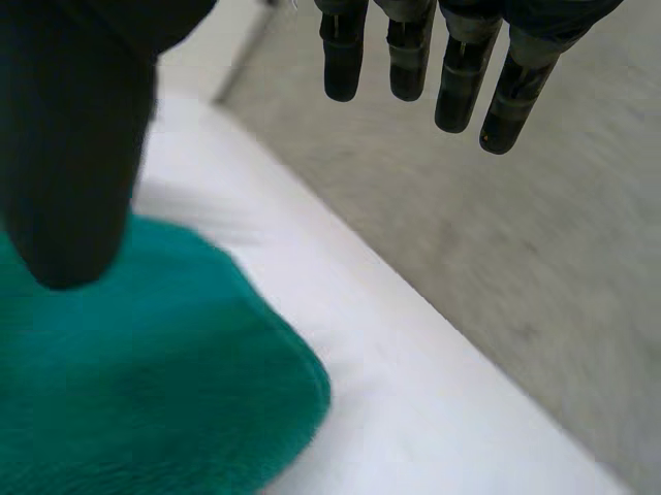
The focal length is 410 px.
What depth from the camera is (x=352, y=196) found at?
0.765 m

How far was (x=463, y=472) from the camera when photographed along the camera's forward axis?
339 mm

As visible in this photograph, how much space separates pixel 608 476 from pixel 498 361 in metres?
0.187

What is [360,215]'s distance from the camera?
751 mm

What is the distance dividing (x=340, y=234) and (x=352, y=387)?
31.6cm

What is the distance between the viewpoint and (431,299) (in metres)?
0.664

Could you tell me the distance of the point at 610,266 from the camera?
0.538 m

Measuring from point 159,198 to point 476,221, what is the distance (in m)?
0.475

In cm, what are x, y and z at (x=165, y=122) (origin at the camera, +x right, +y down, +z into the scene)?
(-20.1, -15.3, 50.5)

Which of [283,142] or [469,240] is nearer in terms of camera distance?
[469,240]

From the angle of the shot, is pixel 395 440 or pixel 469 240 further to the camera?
pixel 469 240

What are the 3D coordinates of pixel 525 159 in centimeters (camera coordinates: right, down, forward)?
(29.7, -12.7, 60.7)

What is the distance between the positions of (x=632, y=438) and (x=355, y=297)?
403 millimetres

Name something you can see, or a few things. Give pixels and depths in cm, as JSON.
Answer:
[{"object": "towel", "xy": [135, 383], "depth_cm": 19.6}]

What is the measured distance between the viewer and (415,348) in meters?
0.475

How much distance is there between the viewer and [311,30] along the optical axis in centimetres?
85.2

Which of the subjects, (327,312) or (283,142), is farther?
(283,142)

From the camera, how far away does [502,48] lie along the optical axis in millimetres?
629
